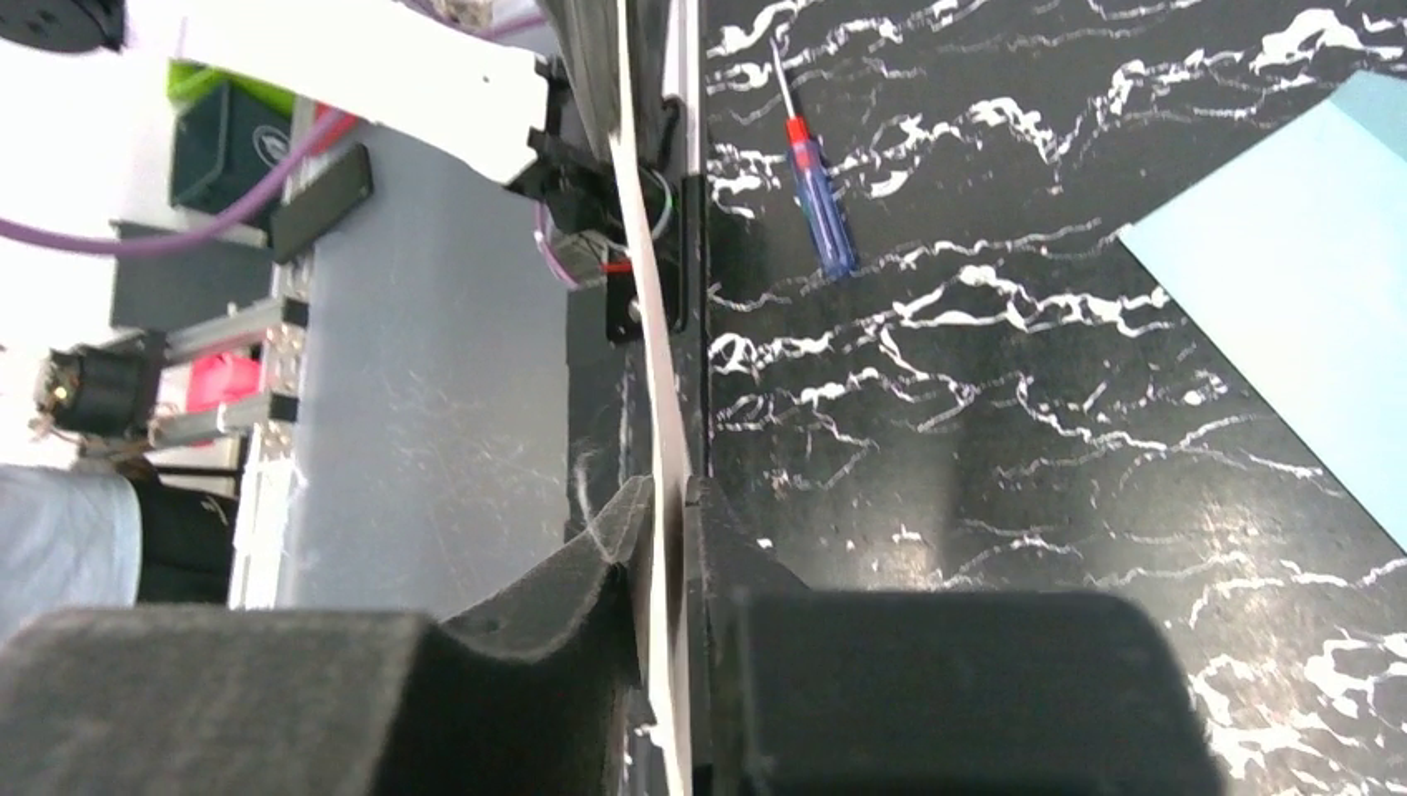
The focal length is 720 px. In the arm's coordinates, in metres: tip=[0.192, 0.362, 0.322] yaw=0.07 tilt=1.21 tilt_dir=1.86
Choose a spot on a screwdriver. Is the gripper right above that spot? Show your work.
Screwdriver: pixel (813, 183)
Going straight down, the gripper lands at: (955, 560)
Gap right in the image ~ -0.061 m
Gap up in the image ~ 0.247 m
Image right, in the arm's axes = (cos(yaw), sin(yaw)) = (cos(0.07), sin(0.07)) = (0.998, 0.070)
Image up, in the arm's axes = (-sin(yaw), cos(yaw)) = (-0.070, 0.998)
Move = gap right * image right + gap up * image up = -0.061 * (0.998, 0.070) + 0.247 * (-0.070, 0.998) = (-0.078, 0.242) m
Target = tip + move = (0.192, 0.362) + (-0.078, 0.242) = (0.114, 0.604) m
Distance to move = sqrt((-0.078)**2 + 0.242**2) = 0.254 m
Lined up (within 0.02 m)? 0.254 >= 0.02, so no
